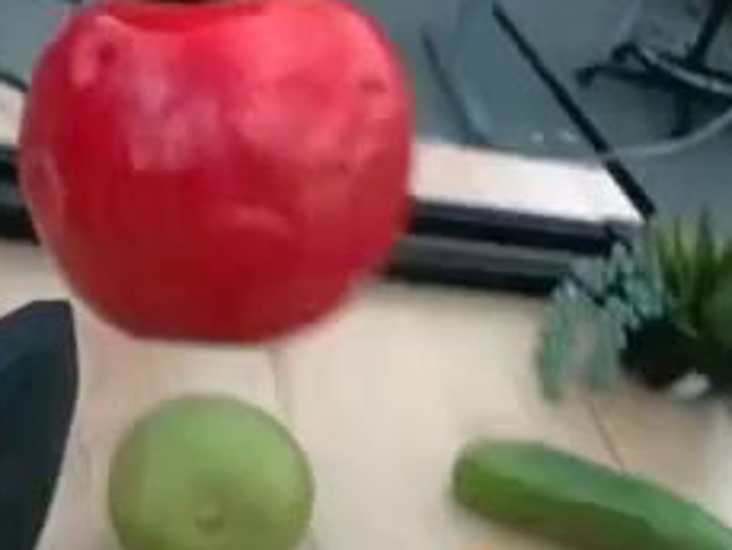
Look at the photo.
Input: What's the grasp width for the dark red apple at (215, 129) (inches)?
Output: 2.8 in
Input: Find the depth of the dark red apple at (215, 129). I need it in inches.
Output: 6.9 in
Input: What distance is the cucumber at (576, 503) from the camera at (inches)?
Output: 18.6 in
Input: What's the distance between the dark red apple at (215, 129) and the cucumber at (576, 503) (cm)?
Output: 36.3 cm
